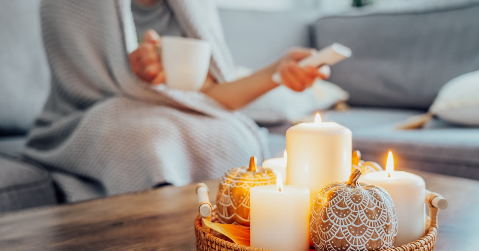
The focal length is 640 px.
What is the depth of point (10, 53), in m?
1.545
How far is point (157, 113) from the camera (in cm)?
117.6
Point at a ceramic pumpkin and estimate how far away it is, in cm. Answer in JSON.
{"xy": [240, 192], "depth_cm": 77.0}
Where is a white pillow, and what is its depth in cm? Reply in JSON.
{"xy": [292, 101], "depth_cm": 173.7}
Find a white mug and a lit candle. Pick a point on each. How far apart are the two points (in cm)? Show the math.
White mug: at (185, 62), depth: about 107.4 cm
Lit candle: at (402, 199), depth: about 75.0 cm
Difference across the image: about 34.1 cm
Depth difference = 107.4 - 75.0 = 32.4 cm
Straight-line distance = sqrt(difference across the image^2 + depth difference^2) = sqrt(34.1^2 + 32.4^2) = 47.0 cm
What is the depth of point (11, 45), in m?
1.551
